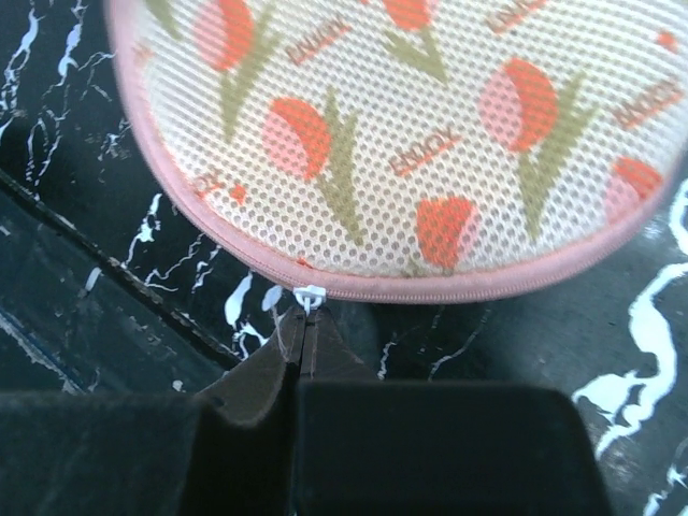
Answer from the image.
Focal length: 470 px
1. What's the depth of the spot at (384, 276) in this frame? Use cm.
The spot at (384, 276) sits about 13 centimeters away.
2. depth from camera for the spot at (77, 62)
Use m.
It's about 0.25 meters away.
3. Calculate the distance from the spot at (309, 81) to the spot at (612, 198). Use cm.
roughly 9 centimeters
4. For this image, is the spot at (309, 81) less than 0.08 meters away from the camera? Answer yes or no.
no
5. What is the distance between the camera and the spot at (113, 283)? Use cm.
Depth: 25 centimeters.
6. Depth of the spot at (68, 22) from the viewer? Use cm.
Roughly 25 centimeters.
